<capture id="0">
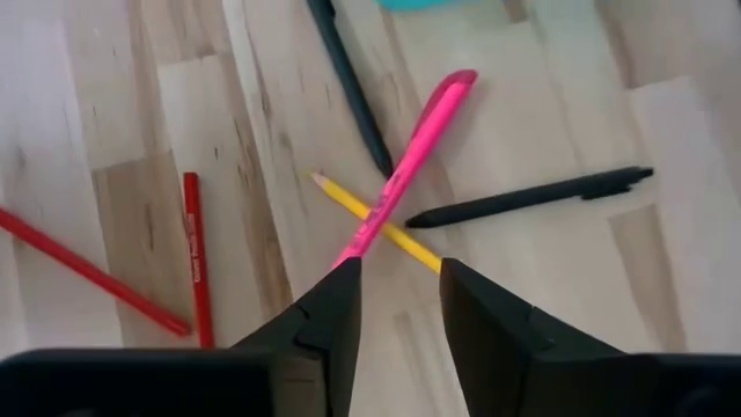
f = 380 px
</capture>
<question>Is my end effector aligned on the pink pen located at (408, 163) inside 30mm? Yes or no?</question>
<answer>Yes.</answer>
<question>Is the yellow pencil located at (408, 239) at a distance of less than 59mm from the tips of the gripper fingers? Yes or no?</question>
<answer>No.</answer>
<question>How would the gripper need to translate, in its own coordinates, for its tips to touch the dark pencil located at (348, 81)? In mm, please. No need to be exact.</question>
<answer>left: 24, up: 52 and forward: 125</answer>
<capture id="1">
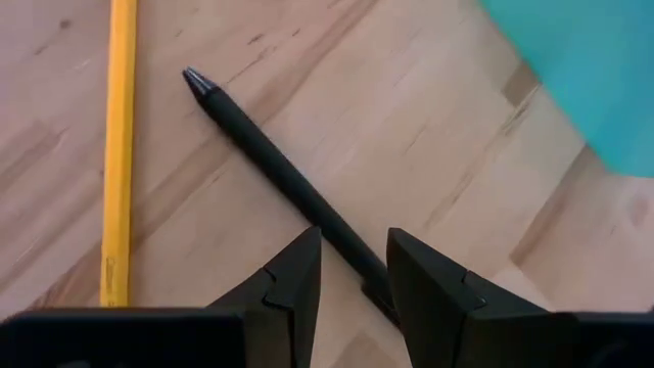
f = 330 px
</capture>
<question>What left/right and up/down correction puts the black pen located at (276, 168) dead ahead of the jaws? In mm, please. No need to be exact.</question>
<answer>left: 29 and up: 21</answer>
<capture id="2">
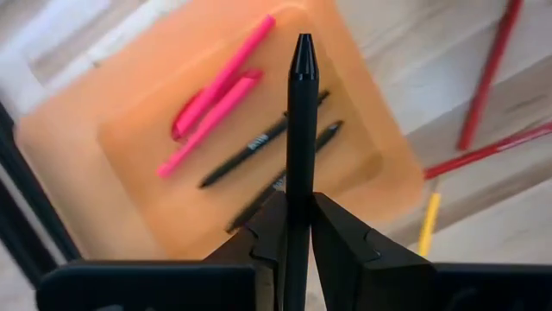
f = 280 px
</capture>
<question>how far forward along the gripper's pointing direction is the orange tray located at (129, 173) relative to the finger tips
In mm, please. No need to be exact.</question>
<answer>150</answer>
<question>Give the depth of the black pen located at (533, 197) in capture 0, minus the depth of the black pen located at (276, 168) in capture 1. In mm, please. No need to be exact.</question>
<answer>86</answer>
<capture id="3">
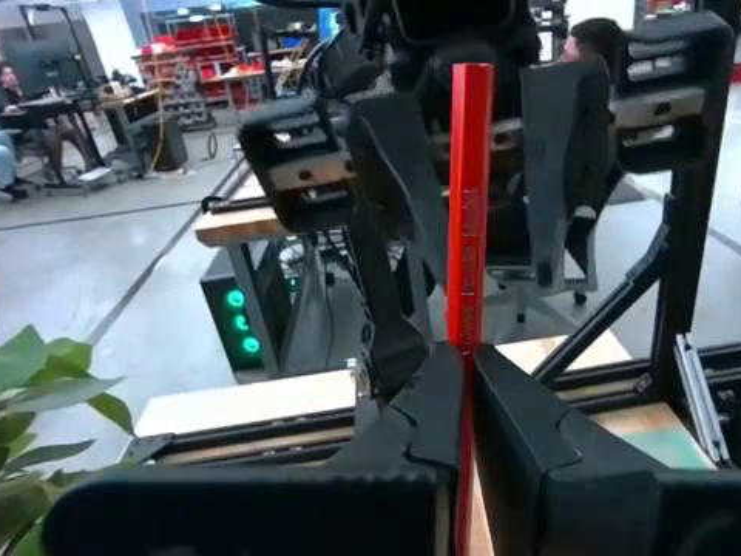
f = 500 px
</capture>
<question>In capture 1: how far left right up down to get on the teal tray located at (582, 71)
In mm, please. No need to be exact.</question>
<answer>right: 102 and up: 54</answer>
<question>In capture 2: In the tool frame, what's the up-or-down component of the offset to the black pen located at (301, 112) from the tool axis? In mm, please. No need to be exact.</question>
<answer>up: 38</answer>
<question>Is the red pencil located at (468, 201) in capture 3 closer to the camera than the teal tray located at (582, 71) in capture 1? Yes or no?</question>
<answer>Yes.</answer>
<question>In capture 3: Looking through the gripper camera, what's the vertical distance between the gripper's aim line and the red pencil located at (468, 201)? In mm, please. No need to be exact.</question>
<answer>up: 37</answer>
